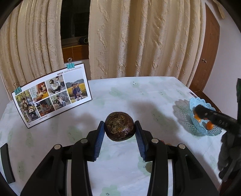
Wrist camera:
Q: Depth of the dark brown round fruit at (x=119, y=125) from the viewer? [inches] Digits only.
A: 4.1
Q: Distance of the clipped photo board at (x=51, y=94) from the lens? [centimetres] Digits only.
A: 24.1
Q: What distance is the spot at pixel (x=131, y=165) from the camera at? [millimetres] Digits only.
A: 179
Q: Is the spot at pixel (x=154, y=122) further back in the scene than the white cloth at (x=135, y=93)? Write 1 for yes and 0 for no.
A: 0
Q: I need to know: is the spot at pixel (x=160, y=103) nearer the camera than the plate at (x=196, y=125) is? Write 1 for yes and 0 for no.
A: 0
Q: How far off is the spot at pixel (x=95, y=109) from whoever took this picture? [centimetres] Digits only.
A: 31.1
